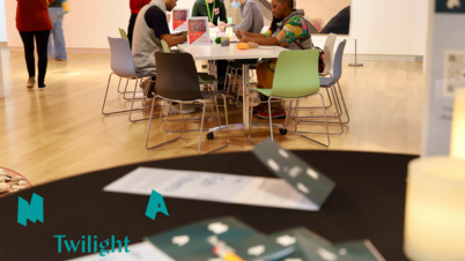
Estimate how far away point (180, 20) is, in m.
5.719
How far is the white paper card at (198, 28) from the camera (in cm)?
520.7
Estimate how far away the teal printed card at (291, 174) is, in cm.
95.8
